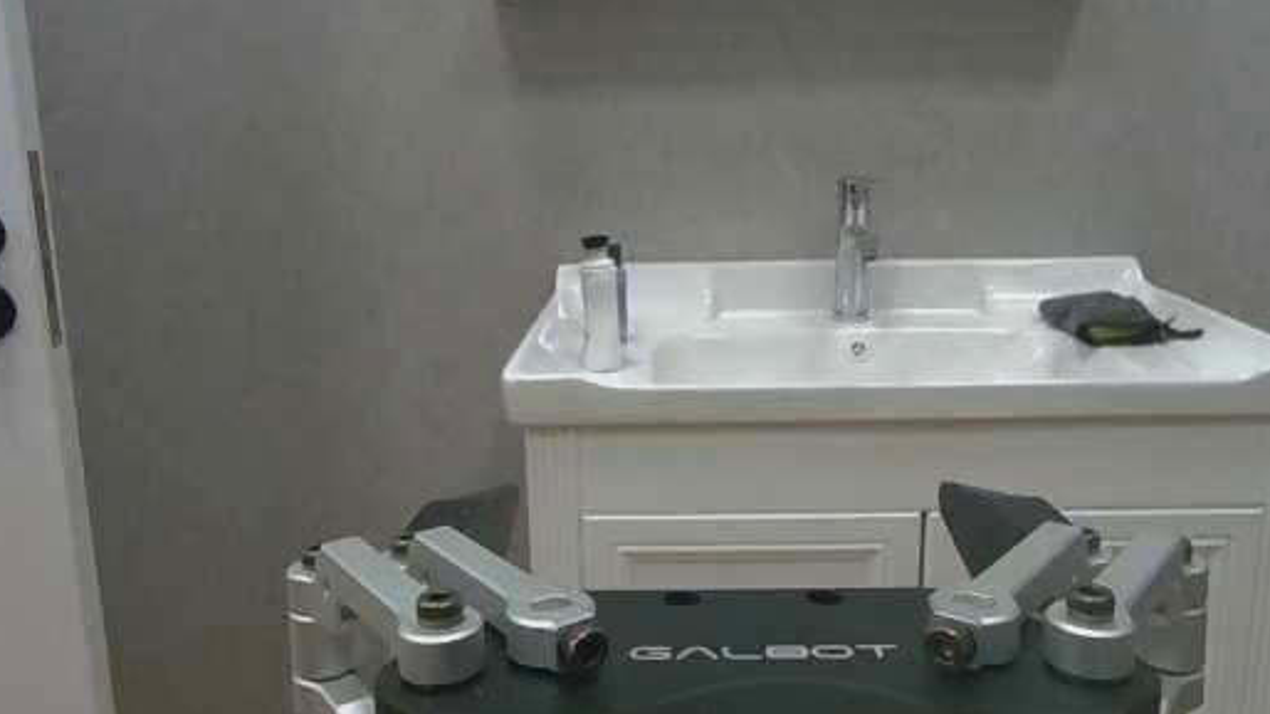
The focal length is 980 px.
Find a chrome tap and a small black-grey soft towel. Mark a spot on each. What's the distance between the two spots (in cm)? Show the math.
Chrome tap: pixel (856, 245), depth ≈ 126.6 cm
Small black-grey soft towel: pixel (1110, 319), depth ≈ 114.5 cm
Difference in the image plane ≈ 29.4 cm
Depth difference = 126.6 − 114.5 = 12.1 cm
Total distance = √(difference in the image plane² + depth difference²) = √(29.4² + 12.1²) = 31.8 cm
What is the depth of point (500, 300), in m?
1.361
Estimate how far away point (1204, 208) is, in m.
1.342
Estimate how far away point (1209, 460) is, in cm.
92.1
